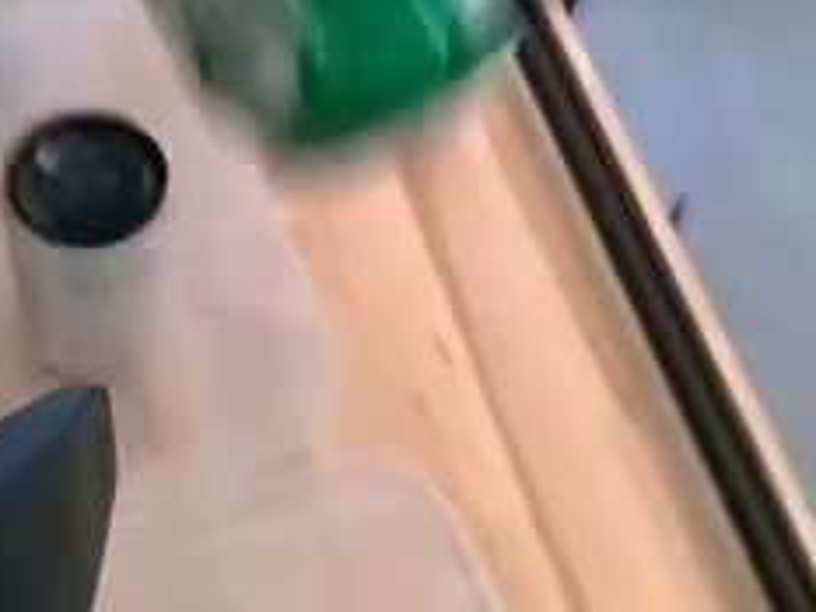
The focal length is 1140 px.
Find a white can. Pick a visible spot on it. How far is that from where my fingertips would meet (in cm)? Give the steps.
Where the fingertips would meet: at (498, 432), depth ≈ 10.9 cm
White can: at (82, 180), depth ≈ 37.7 cm
Forward = object depth − fingertip depth = 37.7 − 10.9 = 26.8 cm
Right of the fingertips ≈ -11.2 cm
Down from the fingertips ≈ -3.8 cm
Distance = √(forward² + right² + down²) = √(26.8² + (-11.2)² + (-3.8)²) = 29.3 cm
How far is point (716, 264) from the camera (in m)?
1.721
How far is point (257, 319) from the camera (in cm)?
54.1
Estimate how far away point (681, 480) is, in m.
0.553
